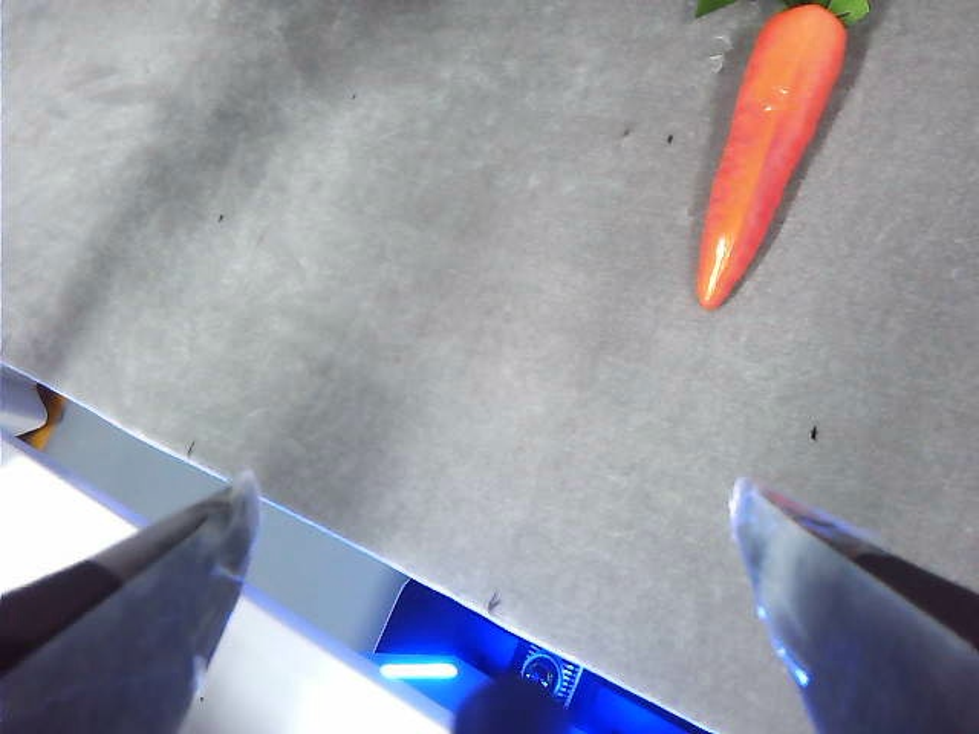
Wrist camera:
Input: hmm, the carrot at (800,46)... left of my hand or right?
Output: right
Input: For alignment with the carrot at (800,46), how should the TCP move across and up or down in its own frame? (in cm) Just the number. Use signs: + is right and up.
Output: [13.1, 9.3]
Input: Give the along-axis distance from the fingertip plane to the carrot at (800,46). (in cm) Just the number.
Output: 21.7
